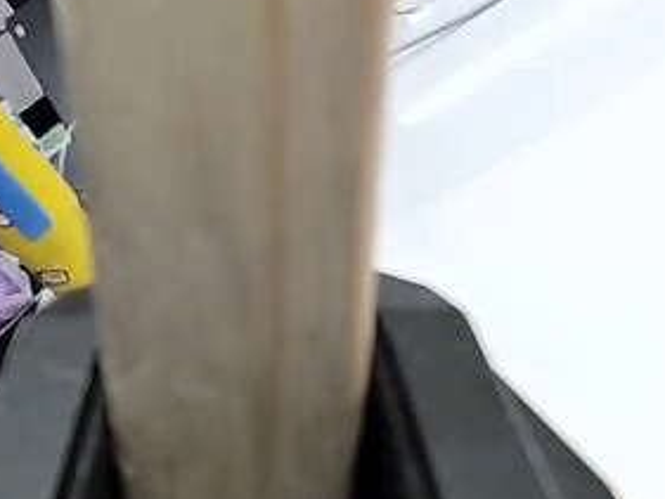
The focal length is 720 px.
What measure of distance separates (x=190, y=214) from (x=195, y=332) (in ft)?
0.03

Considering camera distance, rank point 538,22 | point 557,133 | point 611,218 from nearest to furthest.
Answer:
point 611,218, point 557,133, point 538,22

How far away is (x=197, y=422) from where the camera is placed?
2.52 inches

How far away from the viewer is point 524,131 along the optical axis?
0.47 meters

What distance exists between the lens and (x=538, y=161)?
1.408 ft

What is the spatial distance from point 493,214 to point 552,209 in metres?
0.03

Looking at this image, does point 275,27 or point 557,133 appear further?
point 557,133

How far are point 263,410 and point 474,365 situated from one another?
0.79 inches

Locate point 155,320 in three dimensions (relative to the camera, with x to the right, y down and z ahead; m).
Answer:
(-0.015, 0.006, 0.061)

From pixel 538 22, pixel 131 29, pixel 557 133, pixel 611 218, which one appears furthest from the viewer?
pixel 538 22

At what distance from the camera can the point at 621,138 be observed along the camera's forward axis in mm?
404

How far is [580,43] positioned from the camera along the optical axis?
1.705ft

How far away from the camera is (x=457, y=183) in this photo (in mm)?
456

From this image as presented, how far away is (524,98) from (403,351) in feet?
1.50

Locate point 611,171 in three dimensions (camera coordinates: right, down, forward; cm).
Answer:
(13.6, -3.9, 38.7)

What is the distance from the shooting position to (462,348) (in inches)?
2.80

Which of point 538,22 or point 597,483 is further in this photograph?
point 538,22

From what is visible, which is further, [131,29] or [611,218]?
[611,218]

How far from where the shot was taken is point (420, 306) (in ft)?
0.25

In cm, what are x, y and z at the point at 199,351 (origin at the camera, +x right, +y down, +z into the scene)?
(-1.2, 0.9, 6.2)

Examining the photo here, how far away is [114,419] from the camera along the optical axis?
0.207 ft

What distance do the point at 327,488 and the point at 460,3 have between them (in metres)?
0.70

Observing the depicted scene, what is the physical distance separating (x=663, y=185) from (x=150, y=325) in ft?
1.12
